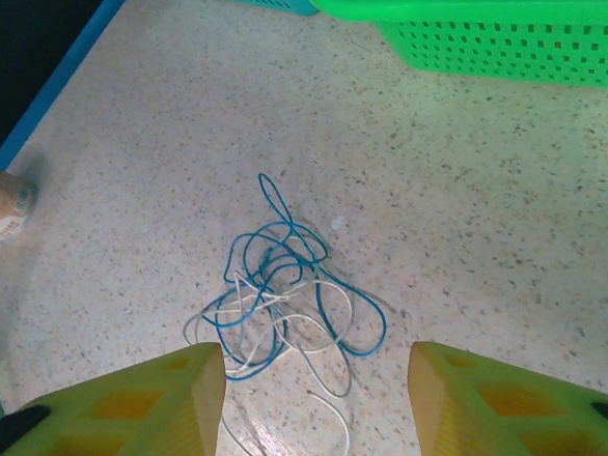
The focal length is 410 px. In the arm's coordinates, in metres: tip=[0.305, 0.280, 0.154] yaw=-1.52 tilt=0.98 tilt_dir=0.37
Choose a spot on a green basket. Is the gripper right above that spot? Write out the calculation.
Green basket: at (558, 21)
Where the gripper would land: (432, 387)
Offset right in the image ≈ 0.081 m
Offset up in the image ≈ 0.120 m
Image right, in the arm's axes = (cos(yaw), sin(yaw)) = (cos(-1.52), sin(-1.52)) = (0.051, -0.999)
Image up, in the arm's axes = (-sin(yaw), cos(yaw)) = (0.999, 0.051)
Move = offset right × image right + offset up × image up = 0.081 × (0.051, -0.999) + 0.120 × (0.999, 0.051) = (0.124, -0.075) m
Goal = tip + move = (0.305, 0.280) + (0.124, -0.075) = (0.429, 0.205) m
Distance to move = √(0.124² + (-0.075)²) = 0.145 m
Lined up (within 0.02 m)? 0.145 ≥ 0.02, so no
